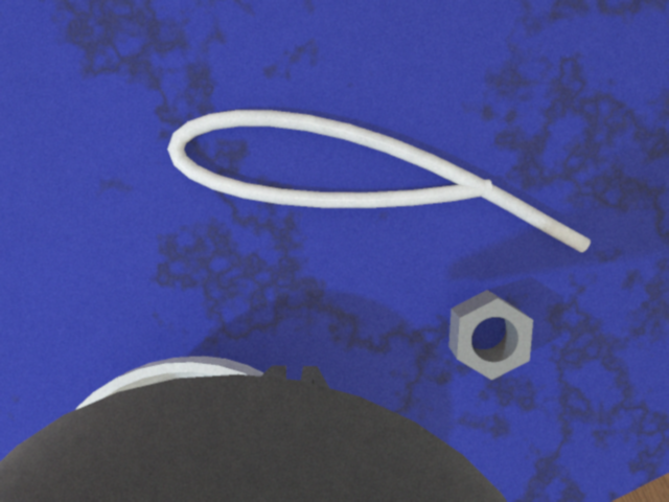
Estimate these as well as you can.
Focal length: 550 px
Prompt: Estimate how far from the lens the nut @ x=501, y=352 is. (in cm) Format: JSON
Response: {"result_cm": 19.8}

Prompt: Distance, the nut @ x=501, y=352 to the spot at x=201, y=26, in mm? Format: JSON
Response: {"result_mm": 156}

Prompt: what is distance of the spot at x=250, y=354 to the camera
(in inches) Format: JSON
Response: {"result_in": 8.1}

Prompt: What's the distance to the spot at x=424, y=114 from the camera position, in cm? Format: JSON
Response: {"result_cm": 19.3}

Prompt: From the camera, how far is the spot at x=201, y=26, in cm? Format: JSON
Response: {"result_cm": 18.8}

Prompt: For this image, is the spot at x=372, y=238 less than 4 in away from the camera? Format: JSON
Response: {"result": false}

